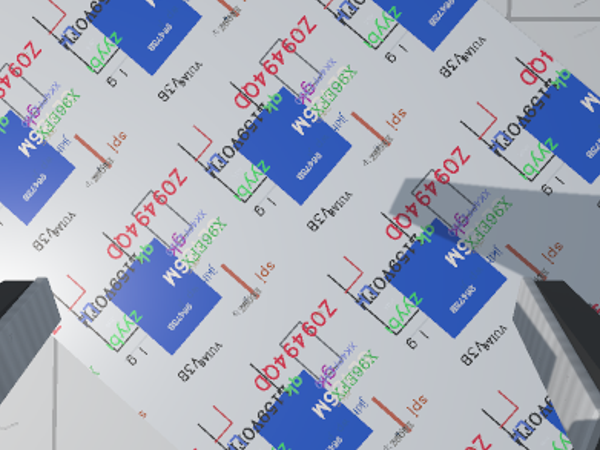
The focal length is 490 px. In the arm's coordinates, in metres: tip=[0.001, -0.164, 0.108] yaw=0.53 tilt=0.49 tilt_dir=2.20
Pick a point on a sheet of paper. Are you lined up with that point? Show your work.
Sheet of paper: pixel (304, 195)
Where the gripper would land: (319, 257)
Gap right in the image ~ -0.006 m
Gap up in the image ~ 0.024 m
Image right, in the arm's axes = (cos(yaw), sin(yaw)) = (cos(0.53), sin(0.53)) = (0.863, 0.506)
Image up, in the arm's axes = (-sin(yaw), cos(yaw)) = (-0.506, 0.863)
Move = gap right * image right + gap up * image up = -0.006 * (0.863, 0.506) + 0.024 * (-0.506, 0.863) = (-0.017, 0.018) m
Target = tip + move = (0.001, -0.164) + (-0.017, 0.018) = (-0.016, -0.146) m
Distance to move = sqrt((-0.017)**2 + 0.018**2) = 0.025 m
Lined up (within 0.02 m)? 0.025 >= 0.02, so no
